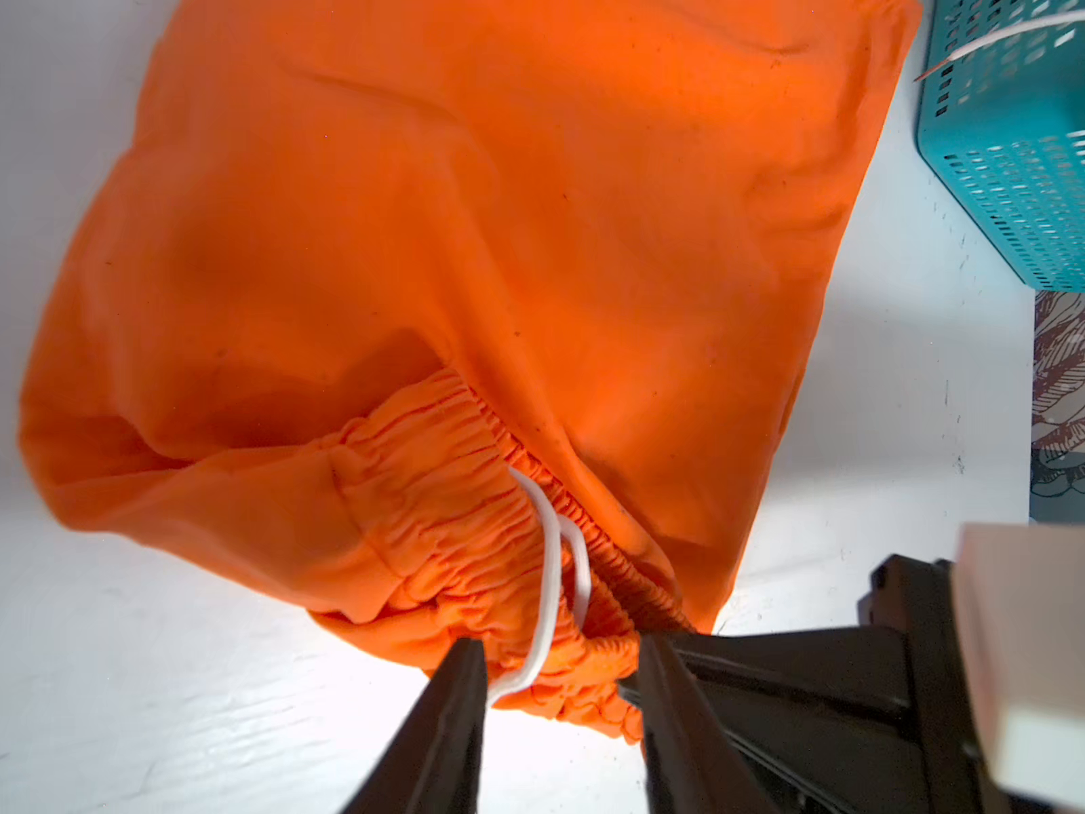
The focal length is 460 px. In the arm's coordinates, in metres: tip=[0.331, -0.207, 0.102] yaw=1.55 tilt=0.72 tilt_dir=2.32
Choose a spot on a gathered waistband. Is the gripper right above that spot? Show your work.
Gathered waistband: pixel (458, 492)
Where the gripper would land: (491, 588)
Error right in the image ≈ -0.007 m
Error up in the image ≈ 0.025 m
Image right, in the arm's axes = (cos(yaw), sin(yaw)) = (cos(1.55), sin(1.55)) = (0.021, 1.000)
Image up, in the arm's axes = (-sin(yaw), cos(yaw)) = (-1.000, 0.021)
Move = error right * image right + error up * image up = -0.007 * (0.021, 1.000) + 0.025 * (-1.000, 0.021) = (-0.025, -0.006) m
Target = tip + move = (0.331, -0.207) + (-0.025, -0.006) = (0.306, -0.213) m
Distance to move = sqrt((-0.025)^2 + (-0.006)^2) = 0.026 m
Lined up (within 0.02 m)? 0.026 >= 0.02, so no
